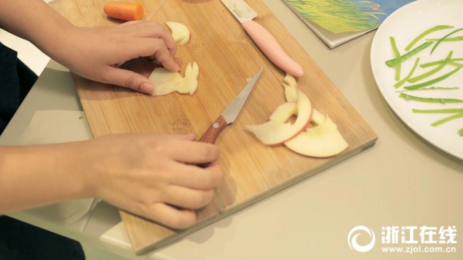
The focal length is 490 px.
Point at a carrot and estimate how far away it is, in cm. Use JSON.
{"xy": [124, 10], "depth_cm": 75.8}
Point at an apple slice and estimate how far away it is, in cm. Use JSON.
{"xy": [319, 138], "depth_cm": 60.4}
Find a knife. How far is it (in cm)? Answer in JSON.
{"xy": [256, 29], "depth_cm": 71.1}
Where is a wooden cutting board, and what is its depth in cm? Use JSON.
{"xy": [212, 91], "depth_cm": 66.8}
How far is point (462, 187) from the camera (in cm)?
57.6
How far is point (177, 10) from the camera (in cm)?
77.7
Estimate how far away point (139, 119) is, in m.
0.651
